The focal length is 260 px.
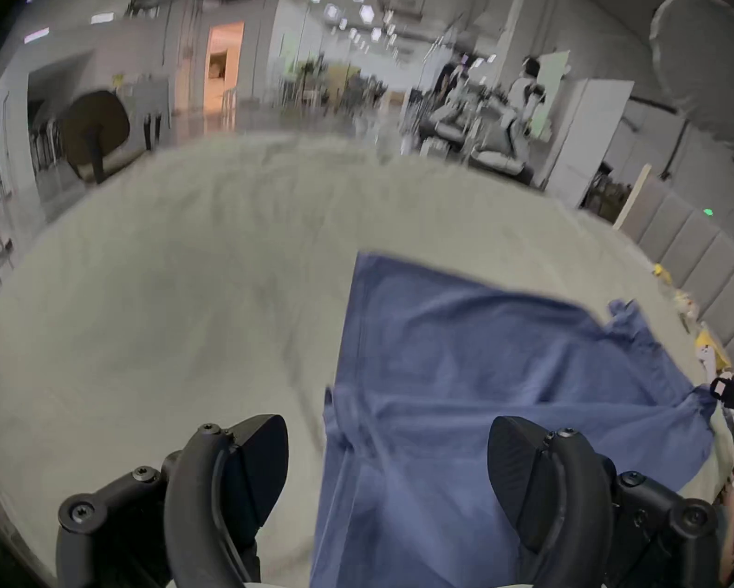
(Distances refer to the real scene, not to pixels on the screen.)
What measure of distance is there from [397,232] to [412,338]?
0.200 m

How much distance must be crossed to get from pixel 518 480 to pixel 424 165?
2.677 ft

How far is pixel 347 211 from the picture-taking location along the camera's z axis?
41.2 cm

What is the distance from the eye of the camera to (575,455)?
0.049 m

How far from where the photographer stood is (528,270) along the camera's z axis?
0.383 m

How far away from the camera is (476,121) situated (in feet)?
9.723

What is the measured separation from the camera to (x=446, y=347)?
0.239 metres

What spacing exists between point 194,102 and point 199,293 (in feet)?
24.804

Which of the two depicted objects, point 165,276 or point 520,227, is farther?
point 520,227

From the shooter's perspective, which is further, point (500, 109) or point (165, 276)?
point (500, 109)

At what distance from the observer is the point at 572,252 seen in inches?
19.52

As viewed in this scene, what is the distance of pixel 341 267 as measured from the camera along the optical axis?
30.9 cm

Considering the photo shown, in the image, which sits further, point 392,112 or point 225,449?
point 392,112

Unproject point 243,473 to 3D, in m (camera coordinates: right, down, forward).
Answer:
(-0.041, 0.057, 0.066)

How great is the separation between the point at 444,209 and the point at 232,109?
6.512 meters

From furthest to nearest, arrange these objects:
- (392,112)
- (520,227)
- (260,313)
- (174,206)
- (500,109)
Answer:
(392,112) → (500,109) → (520,227) → (174,206) → (260,313)

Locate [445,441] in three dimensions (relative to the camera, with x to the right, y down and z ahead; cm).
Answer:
(5.7, 11.1, 17.2)

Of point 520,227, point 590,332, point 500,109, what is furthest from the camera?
point 500,109

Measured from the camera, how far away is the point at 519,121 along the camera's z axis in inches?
79.66

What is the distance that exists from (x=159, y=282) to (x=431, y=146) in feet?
10.999

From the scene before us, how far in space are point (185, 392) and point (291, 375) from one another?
9.3cm

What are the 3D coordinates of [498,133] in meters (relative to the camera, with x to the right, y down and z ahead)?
(1.526, -1.938, 2.526)

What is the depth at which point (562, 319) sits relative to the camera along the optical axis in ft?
0.953
